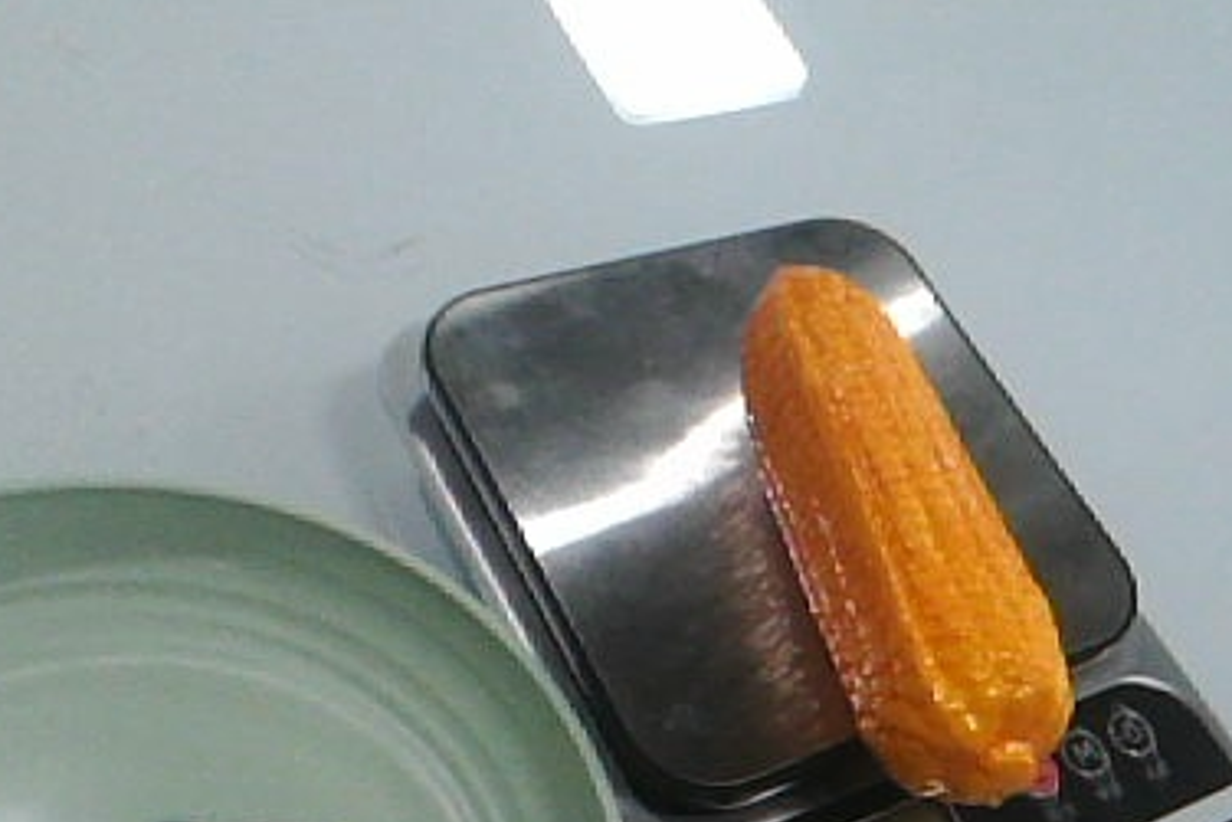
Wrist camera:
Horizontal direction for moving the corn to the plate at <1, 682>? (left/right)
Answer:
left
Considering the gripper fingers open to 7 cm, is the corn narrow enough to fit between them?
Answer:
yes
